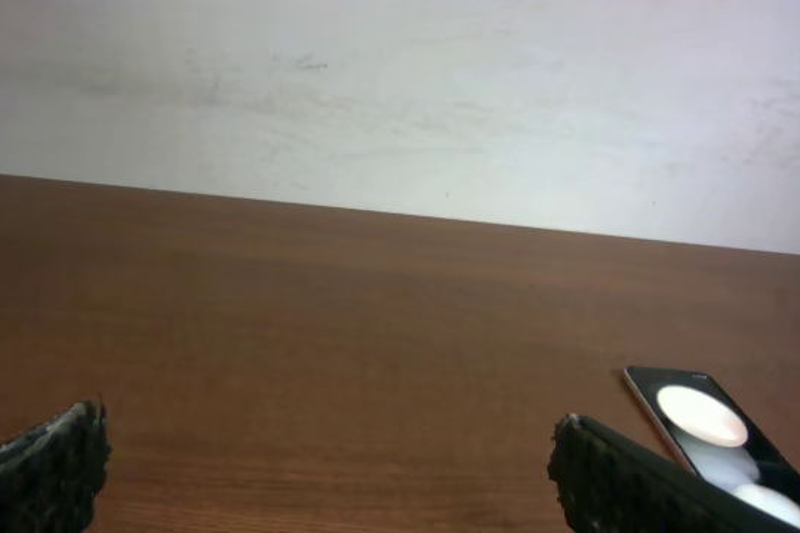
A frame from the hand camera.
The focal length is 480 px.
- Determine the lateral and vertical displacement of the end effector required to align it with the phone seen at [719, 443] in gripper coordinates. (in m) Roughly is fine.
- Right by 0.26 meters, then down by 0.18 meters
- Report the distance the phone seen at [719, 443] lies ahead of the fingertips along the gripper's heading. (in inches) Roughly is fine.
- 7 inches
